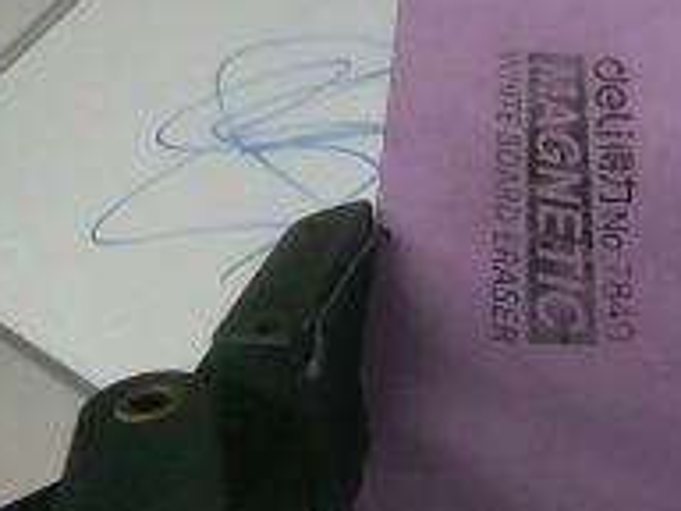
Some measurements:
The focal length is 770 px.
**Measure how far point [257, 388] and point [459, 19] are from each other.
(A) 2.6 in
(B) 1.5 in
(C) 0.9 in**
A

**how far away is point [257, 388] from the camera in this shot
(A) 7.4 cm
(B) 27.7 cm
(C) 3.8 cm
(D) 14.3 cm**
A

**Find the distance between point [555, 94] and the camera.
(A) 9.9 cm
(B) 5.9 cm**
A

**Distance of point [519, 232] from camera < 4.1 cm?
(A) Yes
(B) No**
B

